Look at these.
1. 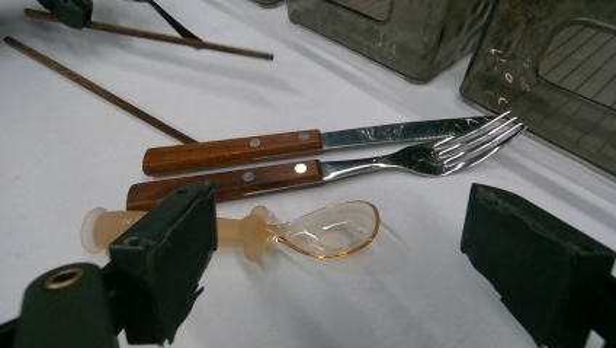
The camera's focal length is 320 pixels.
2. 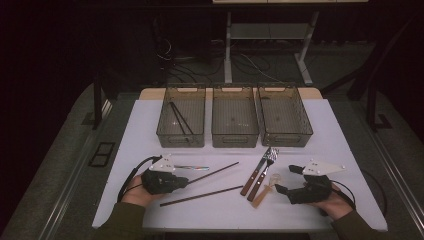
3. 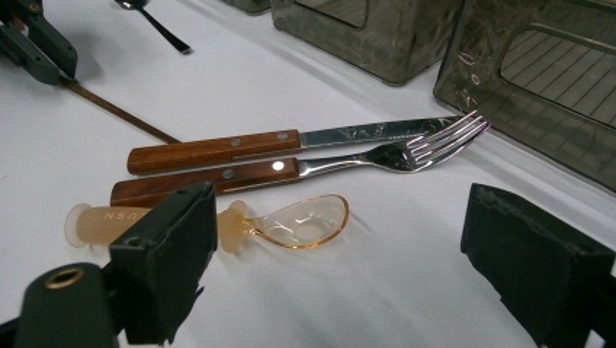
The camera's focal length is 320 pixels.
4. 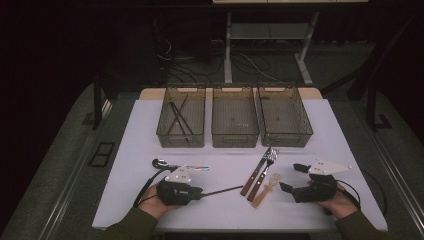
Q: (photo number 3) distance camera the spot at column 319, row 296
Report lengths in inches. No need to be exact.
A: 5 in.
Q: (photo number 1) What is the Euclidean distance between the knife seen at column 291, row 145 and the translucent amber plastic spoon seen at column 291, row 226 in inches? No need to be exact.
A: 2 in.
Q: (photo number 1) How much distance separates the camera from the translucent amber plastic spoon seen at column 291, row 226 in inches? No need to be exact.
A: 6 in.
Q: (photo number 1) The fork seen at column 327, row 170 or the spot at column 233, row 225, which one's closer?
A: The spot at column 233, row 225.
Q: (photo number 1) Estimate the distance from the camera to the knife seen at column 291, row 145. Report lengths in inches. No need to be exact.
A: 7 in.
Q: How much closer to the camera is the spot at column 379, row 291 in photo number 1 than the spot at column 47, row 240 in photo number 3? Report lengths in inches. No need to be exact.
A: 1 in.
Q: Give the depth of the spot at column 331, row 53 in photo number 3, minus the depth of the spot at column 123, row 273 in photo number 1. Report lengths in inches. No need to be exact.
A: 8 in.
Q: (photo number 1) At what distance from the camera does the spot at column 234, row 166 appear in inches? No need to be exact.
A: 7 in.
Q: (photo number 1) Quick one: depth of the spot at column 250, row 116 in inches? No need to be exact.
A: 8 in.
